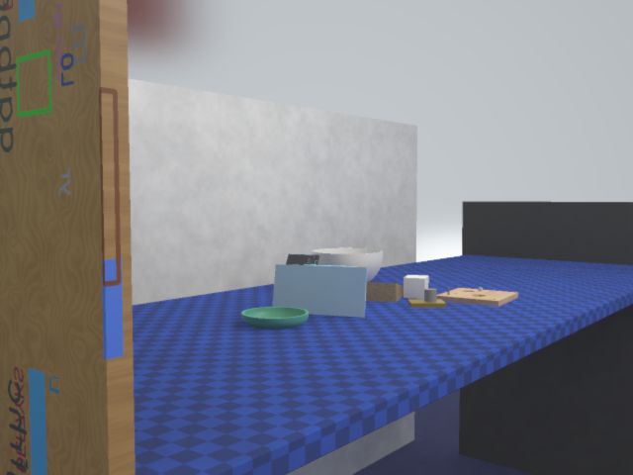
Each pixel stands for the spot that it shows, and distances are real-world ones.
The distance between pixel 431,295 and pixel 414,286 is 10.2 centimeters.
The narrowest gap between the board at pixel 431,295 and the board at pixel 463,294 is 2.8 centimeters.
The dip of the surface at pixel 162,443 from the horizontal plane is 0 deg.
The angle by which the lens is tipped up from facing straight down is 86 deg.
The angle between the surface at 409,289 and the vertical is 0 deg.
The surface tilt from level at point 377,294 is 90 deg.
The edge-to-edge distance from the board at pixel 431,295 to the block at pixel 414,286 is 5.4 centimeters.
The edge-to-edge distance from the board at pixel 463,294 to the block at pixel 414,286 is 2.7 centimeters.
